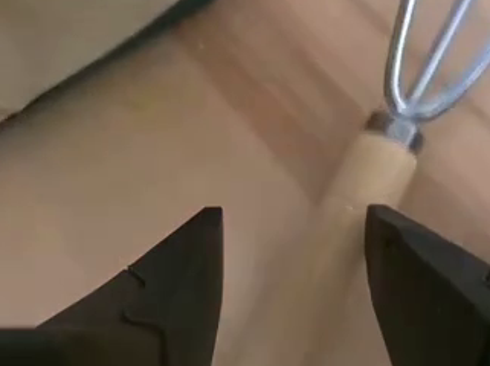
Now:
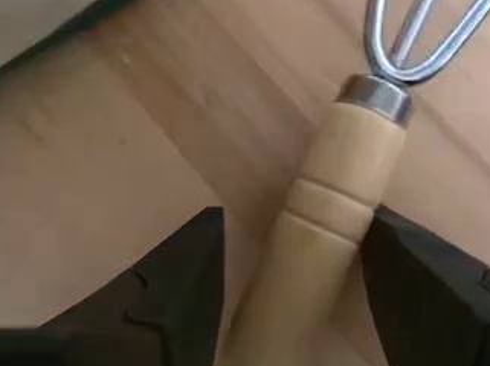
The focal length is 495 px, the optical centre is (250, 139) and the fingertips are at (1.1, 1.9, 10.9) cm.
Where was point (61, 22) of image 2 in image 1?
[151, 19]
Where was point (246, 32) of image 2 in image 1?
[303, 34]
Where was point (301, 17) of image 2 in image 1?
[350, 25]
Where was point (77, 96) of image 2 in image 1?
[168, 83]
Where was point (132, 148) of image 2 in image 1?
[210, 130]
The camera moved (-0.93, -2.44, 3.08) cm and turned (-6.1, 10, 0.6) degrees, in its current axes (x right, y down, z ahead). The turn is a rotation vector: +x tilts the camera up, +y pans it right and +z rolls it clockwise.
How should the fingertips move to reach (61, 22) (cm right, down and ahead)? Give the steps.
Match in image 1: (151, 19)
Lens distortion: small
With the camera's turn undone = (151, 19) rotated by (6.1, -10, -0.6) degrees = (50, -45)
Disparity in y = -45 - 22 = -67 px
Pixels from centre = -45 - 139 = -184 px
Depth = (focal length * move down - pixels from centre * move ahead) / disparity = (495 * (-2.44) - (-184) * 3.08) / (-67) = (-1207.8 - (-566.72)) / (-67) = -641.08 / (-67) = 9.6 cm
Right of the camera = (x - centre x) * depth / focal length = (61 - 250) * 9.6 / 495 = -3.7 cm
Down from the camera = (y - centre y) * depth / focal length = (22 - 139) * 9.6 / 495 = -2.3 cm
Offset = (right, down, depth) - fingertips = (-3.7, -2.3, 9.6) - (1.1, 1.9, 10.9) = (-4.8, -4.2, -1.3) cm
Would the fingertips close on that exact spot? no
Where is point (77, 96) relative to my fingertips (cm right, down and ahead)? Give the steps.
Match in image 1: (168, 83)
Lens distortion: small
With the camera's turn undone = (168, 83) rotated by (6.1, -10, -0.6) degrees = (72, 26)
Disparity in y = 26 - 96 = -70 px
Pixels from centre = 26 - 139 = -113 px
Depth = (focal length * move down - pixels from centre * move ahead) / disparity = (495 * (-2.44) - (-113) * 3.08) / (-70) = (-1207.8 - (-348.04)) / (-70) = -859.76 / (-70) = 12.3 cm
Right of the camera = (x - centre x) * depth / focal length = (77 - 250) * 12.3 / 495 = -4.3 cm
Down from the camera = (y - centre y) * depth / focal length = (96 - 139) * 12.3 / 495 = -1.1 cm
Offset = (right, down, depth) - fingertips = (-4.3, -1.1, 12.3) - (1.1, 1.9, 10.9) = (-5.4, -3.0, 1.4) cm
Would the fingertips close on that exact spot? no
